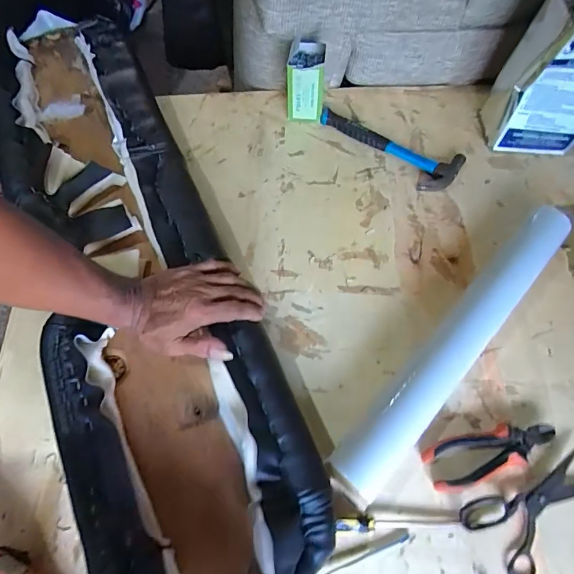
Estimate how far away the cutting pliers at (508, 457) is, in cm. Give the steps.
Opposite edges: (426, 464), (552, 426)
Actual size across the view ≈ 16.7 cm
Apparent size = √((552 − 426)² + (464 − 426)²) = 132 px
Focal length ≈ 380 px
Distance from the camera = focal length × actual size / apparent size = 380 × 16.7 / 132 = 48.1 cm
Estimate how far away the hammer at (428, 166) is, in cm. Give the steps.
Opposite edges: (319, 121), (459, 171)
Actual size across the view ≈ 26.8 cm
Apparent size = √((459 − 319)² + (171 − 121)²) = 149 px
Distance from the camera = focal length × actual size / apparent size = 380 × 26.8 / 149 = 68.3 cm
